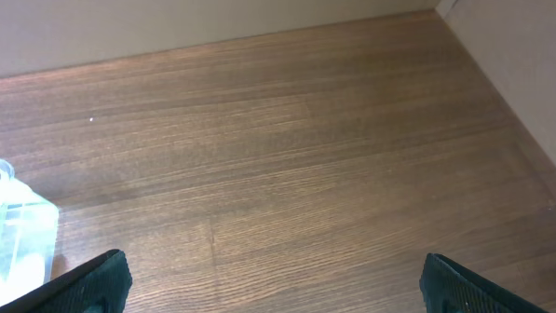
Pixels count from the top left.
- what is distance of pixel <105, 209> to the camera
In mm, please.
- 356 millimetres
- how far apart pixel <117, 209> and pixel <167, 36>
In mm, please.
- 262 millimetres
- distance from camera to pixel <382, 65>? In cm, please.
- 49.1 centimetres
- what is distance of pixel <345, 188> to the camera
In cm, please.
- 39.0 centimetres
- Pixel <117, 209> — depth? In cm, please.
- 35.7 centimetres
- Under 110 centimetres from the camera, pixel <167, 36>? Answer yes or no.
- yes
